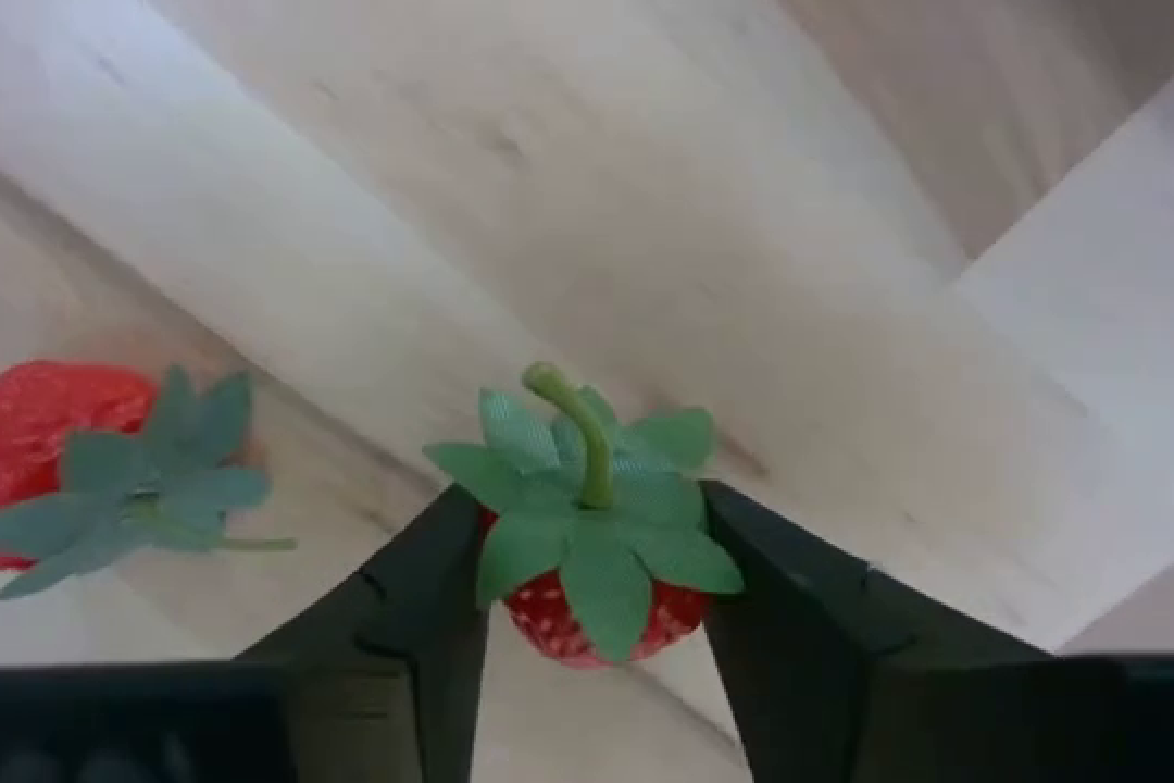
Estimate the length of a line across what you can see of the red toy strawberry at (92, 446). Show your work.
Physical size: about 3.0 cm
Endpoints: (78, 364), (113, 559)
Apparent size = sqrt((113 - 78)^2 + (559 - 364)^2) = 198 px
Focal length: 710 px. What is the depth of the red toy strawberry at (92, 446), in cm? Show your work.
Distance from the camera = focal length * physical size / apparent size = 710 * 3.0 / 198 = 10.8 cm
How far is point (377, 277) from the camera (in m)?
0.111
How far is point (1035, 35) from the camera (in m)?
0.091
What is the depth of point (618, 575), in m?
0.089
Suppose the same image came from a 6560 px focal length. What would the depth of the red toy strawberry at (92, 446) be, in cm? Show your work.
Distance from the camera = focal length * physical size / apparent size = 6560 * 3.0 / 198 = 99.4 cm
